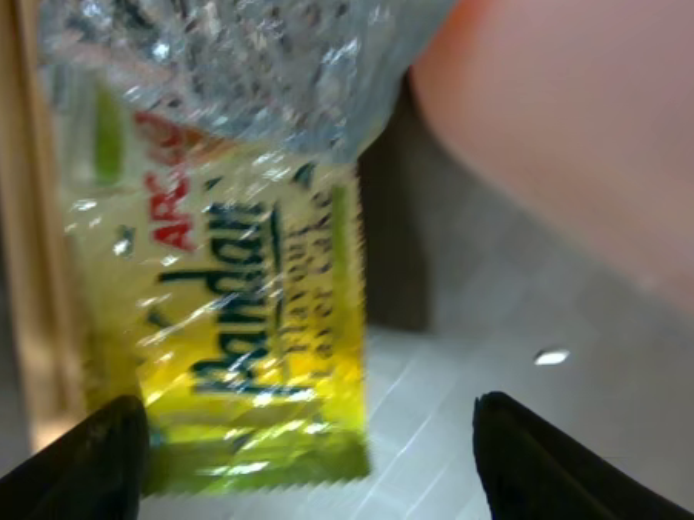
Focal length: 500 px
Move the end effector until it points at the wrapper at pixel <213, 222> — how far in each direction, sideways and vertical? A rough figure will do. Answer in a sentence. Translate 2 cm to the left and 4 cm up.
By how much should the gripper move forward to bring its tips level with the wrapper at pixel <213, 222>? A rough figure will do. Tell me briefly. About 1 cm along the axis.
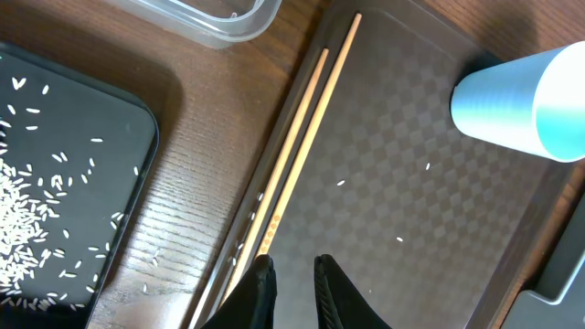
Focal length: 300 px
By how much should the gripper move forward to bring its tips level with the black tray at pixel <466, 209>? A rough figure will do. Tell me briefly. About 17 cm along the axis.
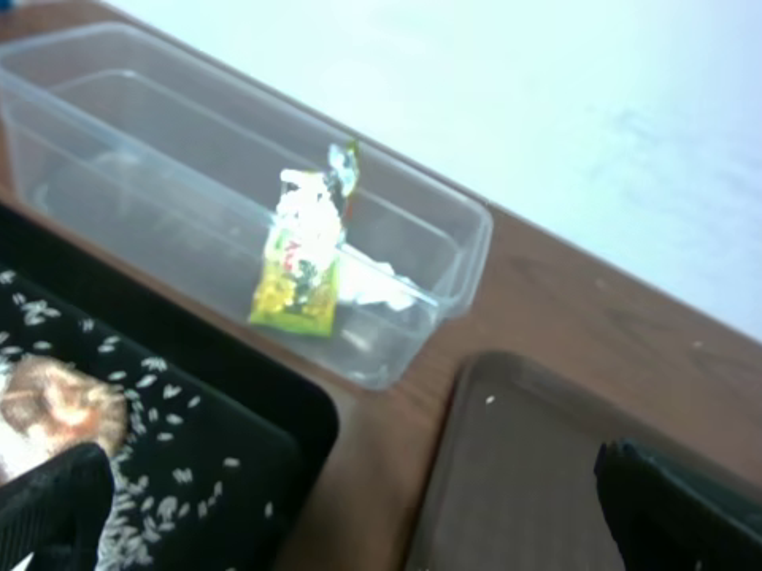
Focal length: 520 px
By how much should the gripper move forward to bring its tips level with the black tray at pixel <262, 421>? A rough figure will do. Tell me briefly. About 16 cm along the axis.
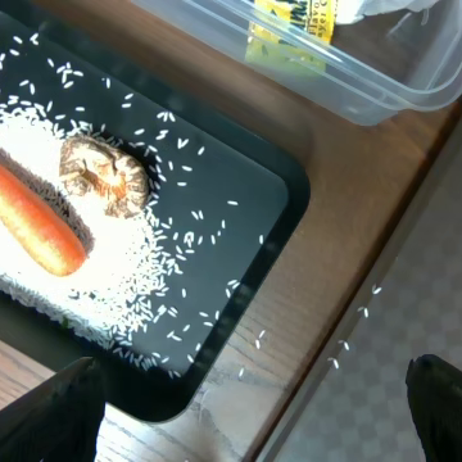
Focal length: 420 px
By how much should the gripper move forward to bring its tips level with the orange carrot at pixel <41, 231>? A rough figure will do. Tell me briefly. About 16 cm along the axis.
